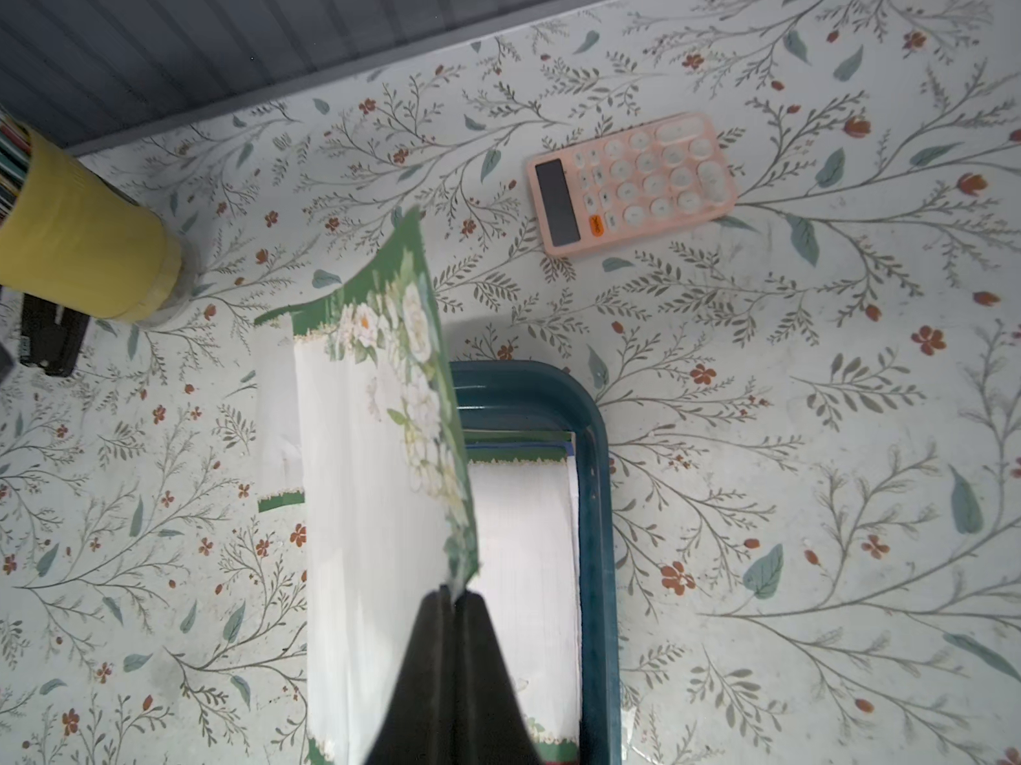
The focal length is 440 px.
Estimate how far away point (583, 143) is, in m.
0.354
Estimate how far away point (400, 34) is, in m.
0.473
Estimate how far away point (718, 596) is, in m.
0.270
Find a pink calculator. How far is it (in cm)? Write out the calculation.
Position in the image: (639, 181)
Edge pixels: (537, 214), (725, 159)
Apparent size = sqrt((725 - 537)^2 + (214 - 159)^2) = 196 px
Physical size ≈ 14.3 cm
Distance = focal length * physical size / apparent size = 440 * 14.3 / 196 = 32.1 cm
